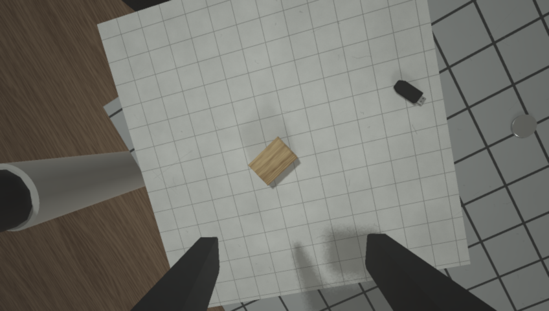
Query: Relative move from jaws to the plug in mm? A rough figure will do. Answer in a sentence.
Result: It needs 145 mm right, 89 mm up and 144 mm forward.
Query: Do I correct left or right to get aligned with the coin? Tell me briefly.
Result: Confirmed: right.
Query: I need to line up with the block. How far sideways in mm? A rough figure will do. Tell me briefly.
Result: Something like 6 mm left.
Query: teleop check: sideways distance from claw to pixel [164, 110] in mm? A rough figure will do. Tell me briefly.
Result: From here, 141 mm left.
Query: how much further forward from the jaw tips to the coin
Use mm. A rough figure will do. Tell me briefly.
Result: Approximately 136 mm.
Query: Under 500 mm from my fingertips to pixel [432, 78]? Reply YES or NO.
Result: YES
